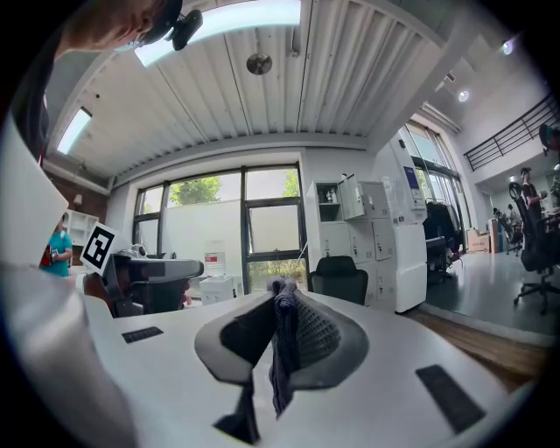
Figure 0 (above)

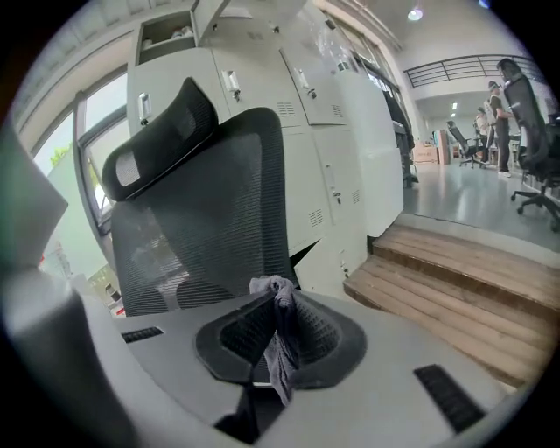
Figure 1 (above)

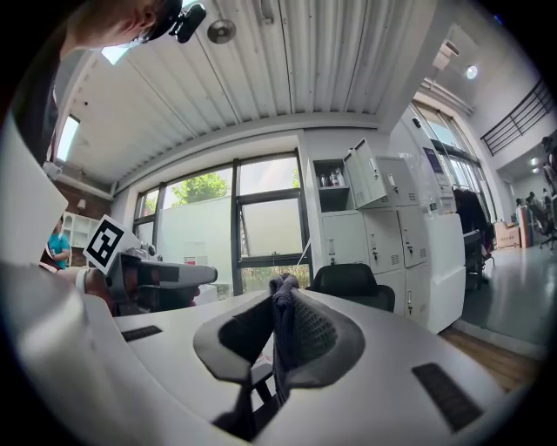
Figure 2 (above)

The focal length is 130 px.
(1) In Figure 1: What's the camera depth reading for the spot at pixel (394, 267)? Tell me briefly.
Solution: Somewhere near 69 cm.
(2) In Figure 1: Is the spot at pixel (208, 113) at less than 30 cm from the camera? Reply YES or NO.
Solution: YES.
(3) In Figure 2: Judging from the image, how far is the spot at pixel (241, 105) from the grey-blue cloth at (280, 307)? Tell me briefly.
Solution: ~212 cm
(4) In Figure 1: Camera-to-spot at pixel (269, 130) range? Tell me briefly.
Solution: Somewhere near 19 cm.
